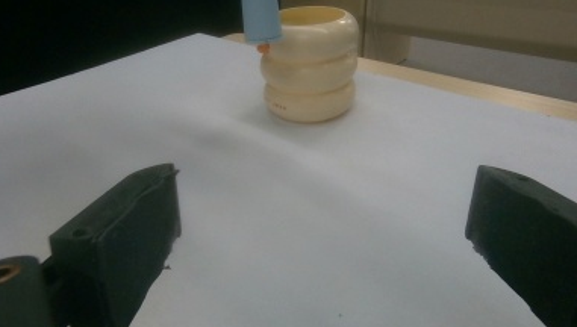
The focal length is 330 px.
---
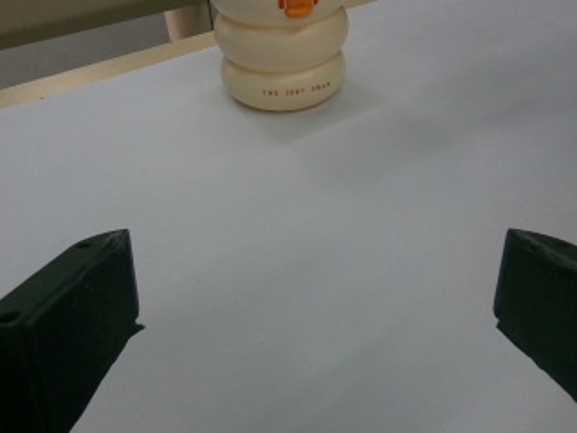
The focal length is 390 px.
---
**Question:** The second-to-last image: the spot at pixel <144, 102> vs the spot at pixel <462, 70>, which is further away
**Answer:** the spot at pixel <462, 70>

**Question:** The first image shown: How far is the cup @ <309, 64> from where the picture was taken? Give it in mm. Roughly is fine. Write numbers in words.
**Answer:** three hundred seven millimetres

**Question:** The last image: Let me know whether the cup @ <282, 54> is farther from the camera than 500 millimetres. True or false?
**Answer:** false

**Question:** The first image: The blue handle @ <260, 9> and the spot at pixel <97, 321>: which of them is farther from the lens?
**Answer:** the blue handle @ <260, 9>

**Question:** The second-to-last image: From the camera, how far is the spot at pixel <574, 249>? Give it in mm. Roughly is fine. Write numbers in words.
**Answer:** sixty-four millimetres

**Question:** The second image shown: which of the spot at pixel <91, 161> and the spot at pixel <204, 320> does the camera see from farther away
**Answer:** the spot at pixel <91, 161>

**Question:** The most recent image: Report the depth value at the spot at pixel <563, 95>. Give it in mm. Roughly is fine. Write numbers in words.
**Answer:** three hundred eighteen millimetres

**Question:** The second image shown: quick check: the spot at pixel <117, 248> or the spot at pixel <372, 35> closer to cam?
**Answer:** the spot at pixel <117, 248>

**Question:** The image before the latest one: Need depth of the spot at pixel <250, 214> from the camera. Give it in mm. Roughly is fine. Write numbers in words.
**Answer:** two hundred forty-nine millimetres

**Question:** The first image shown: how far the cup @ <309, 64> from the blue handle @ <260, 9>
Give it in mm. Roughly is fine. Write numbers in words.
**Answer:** seventy-five millimetres

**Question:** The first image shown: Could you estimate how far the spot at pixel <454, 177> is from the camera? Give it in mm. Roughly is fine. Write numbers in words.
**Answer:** two hundred sixty-seven millimetres

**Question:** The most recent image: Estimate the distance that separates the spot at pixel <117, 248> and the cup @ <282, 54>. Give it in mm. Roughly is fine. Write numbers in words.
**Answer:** two hundred twenty-six millimetres

